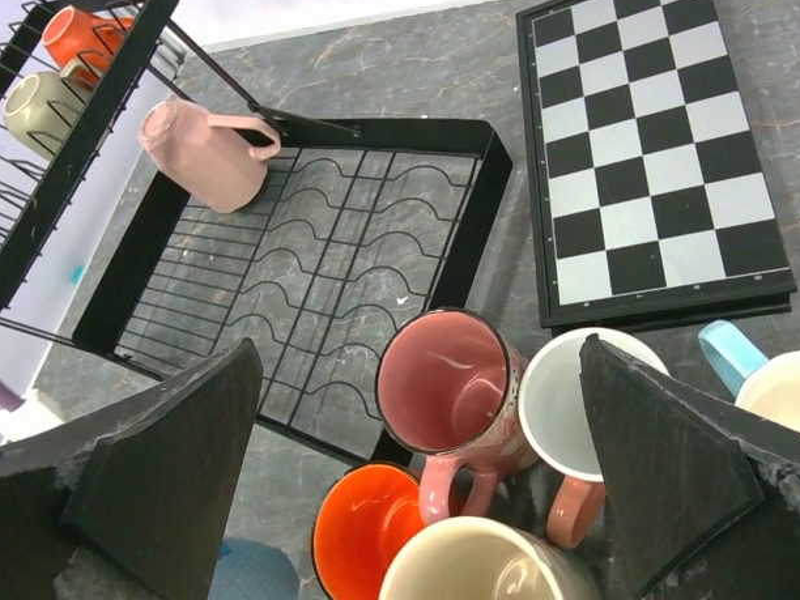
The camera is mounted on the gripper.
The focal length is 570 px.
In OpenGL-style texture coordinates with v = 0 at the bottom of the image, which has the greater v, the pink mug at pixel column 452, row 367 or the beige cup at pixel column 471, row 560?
the pink mug

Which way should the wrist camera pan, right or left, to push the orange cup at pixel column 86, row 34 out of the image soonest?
right

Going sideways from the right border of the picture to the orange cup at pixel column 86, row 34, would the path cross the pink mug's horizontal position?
yes

